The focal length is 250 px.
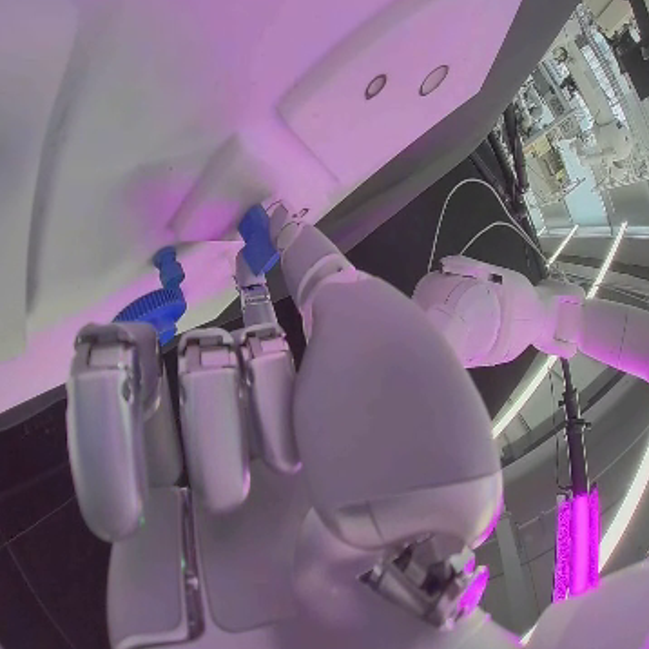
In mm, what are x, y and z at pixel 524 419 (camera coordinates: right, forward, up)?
(2596, 2488, -1036)

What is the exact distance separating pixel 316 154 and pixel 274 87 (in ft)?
0.168

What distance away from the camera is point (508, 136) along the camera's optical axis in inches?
17.77

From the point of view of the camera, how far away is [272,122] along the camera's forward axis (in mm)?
86

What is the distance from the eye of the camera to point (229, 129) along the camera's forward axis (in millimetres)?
75

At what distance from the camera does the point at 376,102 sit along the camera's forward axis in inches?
4.09

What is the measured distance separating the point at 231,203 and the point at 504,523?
277.8 cm

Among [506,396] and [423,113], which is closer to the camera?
[423,113]

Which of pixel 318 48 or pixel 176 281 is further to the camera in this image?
pixel 176 281

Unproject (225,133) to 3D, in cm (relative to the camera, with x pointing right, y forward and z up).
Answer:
(-3.7, 7.6, 5.7)

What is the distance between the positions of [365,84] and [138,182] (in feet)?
0.323

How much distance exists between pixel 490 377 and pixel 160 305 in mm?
1404

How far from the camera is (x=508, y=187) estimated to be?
0.537 meters

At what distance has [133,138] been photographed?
0.163ft

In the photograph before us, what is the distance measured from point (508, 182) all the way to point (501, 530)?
7.914ft

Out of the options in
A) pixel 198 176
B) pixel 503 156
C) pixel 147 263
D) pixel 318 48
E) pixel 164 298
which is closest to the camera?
pixel 318 48

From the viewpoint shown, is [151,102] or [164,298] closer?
[151,102]

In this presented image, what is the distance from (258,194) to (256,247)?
0.023 metres

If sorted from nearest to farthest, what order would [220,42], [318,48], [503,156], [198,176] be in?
[220,42], [318,48], [198,176], [503,156]

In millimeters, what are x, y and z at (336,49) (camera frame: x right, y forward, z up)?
(5, 68, 82)

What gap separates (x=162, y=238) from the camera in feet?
0.337

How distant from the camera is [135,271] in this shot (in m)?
0.106

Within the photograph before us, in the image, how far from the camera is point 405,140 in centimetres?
17.5
